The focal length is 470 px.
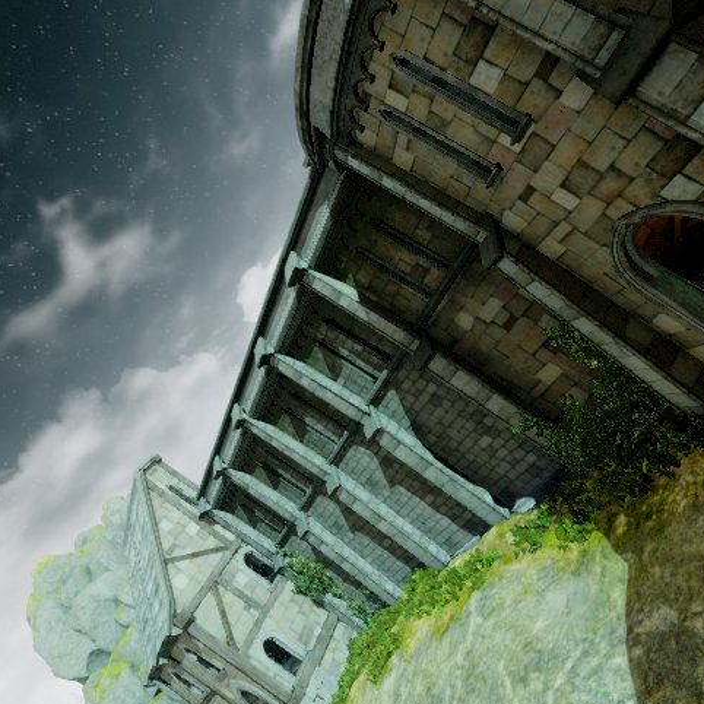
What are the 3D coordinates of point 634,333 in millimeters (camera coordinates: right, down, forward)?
(5608, -376, 9319)

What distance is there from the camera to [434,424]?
14.9m

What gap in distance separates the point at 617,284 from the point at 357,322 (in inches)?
287

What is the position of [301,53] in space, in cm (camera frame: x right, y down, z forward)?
(-90, -537, 822)

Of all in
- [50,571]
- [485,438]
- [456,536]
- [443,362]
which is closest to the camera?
[443,362]

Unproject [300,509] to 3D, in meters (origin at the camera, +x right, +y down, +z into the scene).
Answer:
(-2.22, 6.70, 20.23)

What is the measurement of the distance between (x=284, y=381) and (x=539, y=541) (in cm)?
945

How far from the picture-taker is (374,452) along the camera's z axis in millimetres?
16729

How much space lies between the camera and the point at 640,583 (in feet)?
28.3

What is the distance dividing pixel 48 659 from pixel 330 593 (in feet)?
81.7

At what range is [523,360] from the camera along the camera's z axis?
41.1ft

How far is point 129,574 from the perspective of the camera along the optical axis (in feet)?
89.7

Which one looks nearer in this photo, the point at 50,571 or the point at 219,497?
the point at 219,497

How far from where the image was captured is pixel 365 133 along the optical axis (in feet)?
31.3

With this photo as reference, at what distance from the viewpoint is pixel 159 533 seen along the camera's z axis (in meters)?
21.9

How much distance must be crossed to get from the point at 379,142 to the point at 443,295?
4613 millimetres

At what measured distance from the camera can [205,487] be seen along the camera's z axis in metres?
22.4

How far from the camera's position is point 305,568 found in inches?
867

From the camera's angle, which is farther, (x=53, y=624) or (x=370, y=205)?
(x=53, y=624)

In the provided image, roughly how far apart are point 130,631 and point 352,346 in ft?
95.9

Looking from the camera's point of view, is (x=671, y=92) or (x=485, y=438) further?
(x=485, y=438)

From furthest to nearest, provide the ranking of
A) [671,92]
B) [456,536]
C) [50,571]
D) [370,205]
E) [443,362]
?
[50,571]
[456,536]
[443,362]
[370,205]
[671,92]

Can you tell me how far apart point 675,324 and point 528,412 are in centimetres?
453
